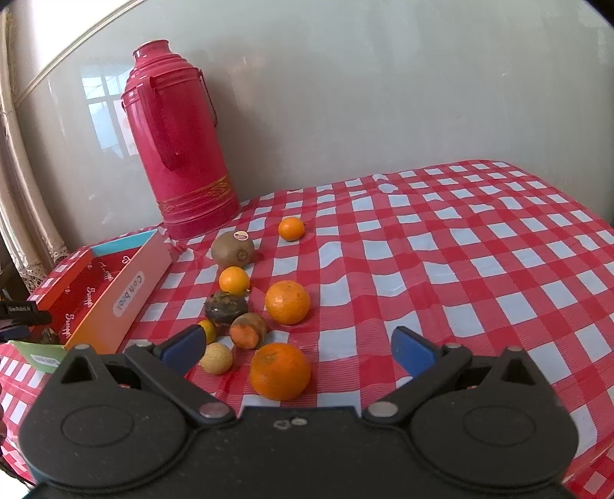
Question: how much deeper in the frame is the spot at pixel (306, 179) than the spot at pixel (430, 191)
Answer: 6.1 inches

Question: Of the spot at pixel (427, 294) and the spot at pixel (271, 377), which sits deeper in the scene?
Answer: The spot at pixel (427, 294)

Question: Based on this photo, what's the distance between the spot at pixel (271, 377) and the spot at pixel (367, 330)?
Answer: 3.7 inches

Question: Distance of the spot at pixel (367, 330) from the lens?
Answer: 9.0 inches

